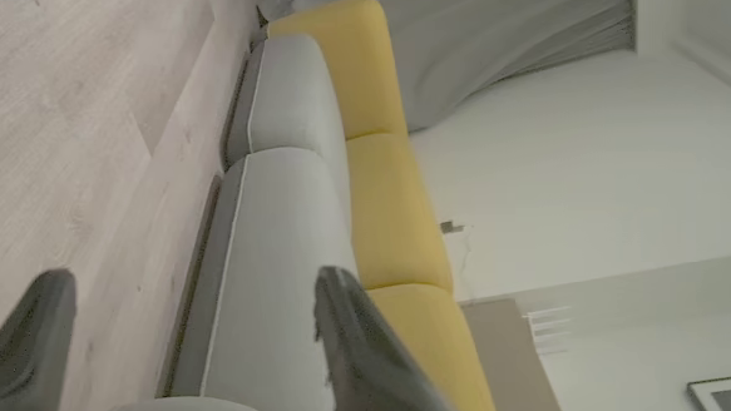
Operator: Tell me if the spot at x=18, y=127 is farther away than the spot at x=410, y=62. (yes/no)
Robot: no
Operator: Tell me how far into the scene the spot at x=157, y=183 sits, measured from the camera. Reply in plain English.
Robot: From the viewpoint of this photo, the spot at x=157, y=183 is 1.37 meters away.
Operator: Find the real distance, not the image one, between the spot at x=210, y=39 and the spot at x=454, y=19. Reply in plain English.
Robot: Between the spot at x=210, y=39 and the spot at x=454, y=19, the distance is 1.93 meters.
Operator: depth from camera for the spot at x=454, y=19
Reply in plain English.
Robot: The estimated depth of the spot at x=454, y=19 from the camera is 3.74 meters.
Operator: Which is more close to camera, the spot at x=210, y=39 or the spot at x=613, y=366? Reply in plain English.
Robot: Between the spot at x=210, y=39 and the spot at x=613, y=366, the one closer to the camera is the spot at x=210, y=39.
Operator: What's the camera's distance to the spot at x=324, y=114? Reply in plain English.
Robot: The camera is separated from the spot at x=324, y=114 by 2.21 meters.
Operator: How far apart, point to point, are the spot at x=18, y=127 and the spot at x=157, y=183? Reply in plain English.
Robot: Between the spot at x=18, y=127 and the spot at x=157, y=183, the distance is 0.54 meters.
